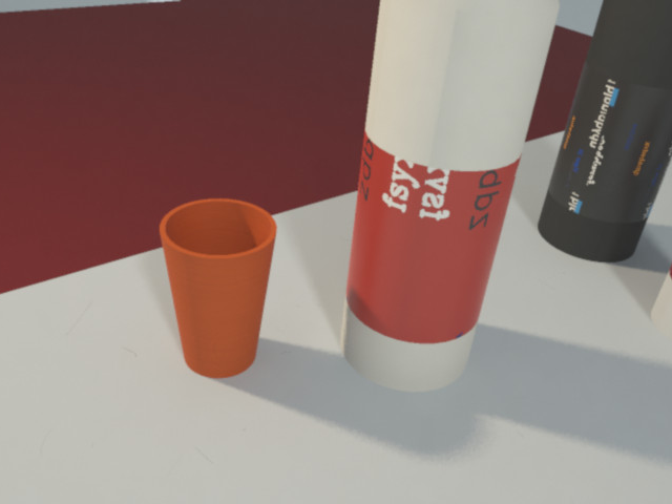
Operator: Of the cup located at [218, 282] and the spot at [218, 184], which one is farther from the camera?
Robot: The spot at [218, 184], I'd say.
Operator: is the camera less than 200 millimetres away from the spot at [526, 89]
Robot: no
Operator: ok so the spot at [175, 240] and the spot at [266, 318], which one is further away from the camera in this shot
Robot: The spot at [266, 318] is deeper.
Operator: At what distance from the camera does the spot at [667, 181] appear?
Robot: 728 millimetres or so.
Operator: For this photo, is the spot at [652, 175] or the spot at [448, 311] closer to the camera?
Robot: I'd say the spot at [448, 311].
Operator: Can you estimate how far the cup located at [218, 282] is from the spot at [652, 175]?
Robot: Around 367 millimetres, point to point.
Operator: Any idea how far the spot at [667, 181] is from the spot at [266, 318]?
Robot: About 506 millimetres.
